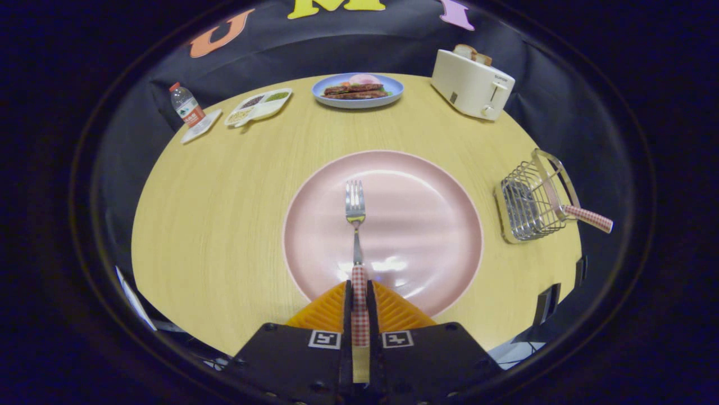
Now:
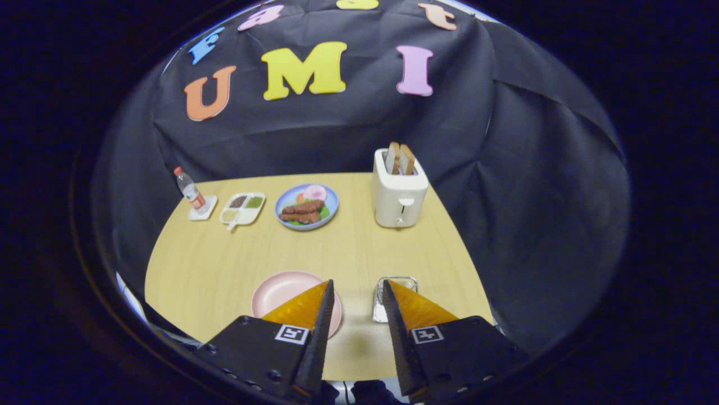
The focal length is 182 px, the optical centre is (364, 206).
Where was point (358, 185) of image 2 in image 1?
[414, 82]
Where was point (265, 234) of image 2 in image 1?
[298, 122]
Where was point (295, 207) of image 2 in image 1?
[344, 87]
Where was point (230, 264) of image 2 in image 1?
[235, 171]
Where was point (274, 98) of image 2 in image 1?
[300, 16]
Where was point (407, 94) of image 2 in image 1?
[450, 23]
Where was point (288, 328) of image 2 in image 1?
on the gripper
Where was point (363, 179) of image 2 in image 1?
[418, 79]
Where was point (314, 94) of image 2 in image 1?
[350, 10]
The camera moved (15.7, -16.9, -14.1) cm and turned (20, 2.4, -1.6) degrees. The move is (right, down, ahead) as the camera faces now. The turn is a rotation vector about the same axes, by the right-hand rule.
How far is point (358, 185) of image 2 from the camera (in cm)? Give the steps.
In image 1: (414, 82)
Lens distortion: too large to triangulate
Depth ~ 67.5 cm
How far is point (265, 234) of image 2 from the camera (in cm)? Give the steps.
In image 1: (298, 122)
Lens distortion: too large to triangulate
Depth ~ 46.4 cm
